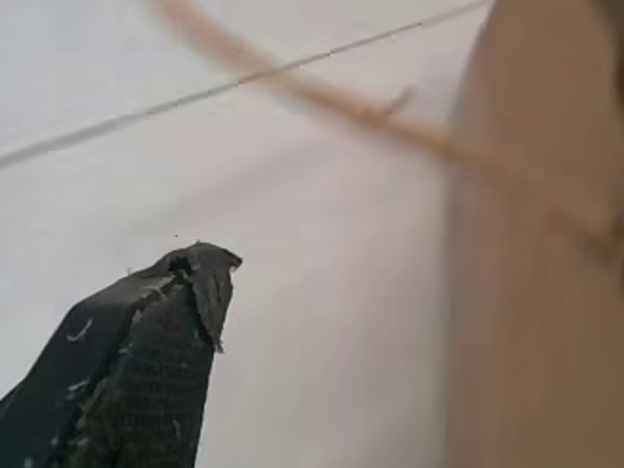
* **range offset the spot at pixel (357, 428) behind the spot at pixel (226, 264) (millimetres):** 134
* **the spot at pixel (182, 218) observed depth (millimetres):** 279
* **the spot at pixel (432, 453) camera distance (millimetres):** 239
